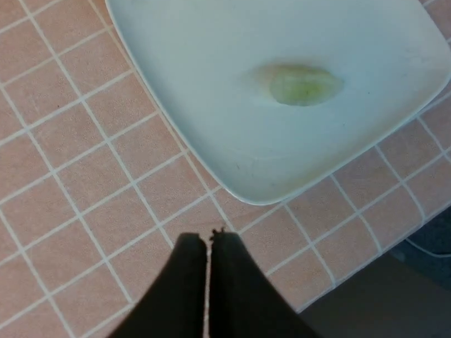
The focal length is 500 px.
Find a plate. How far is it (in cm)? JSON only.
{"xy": [230, 6], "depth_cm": 42.3}
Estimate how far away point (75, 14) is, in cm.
40.7
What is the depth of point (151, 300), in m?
0.084
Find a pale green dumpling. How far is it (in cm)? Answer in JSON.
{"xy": [303, 86], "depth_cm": 39.6}
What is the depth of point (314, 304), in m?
0.414
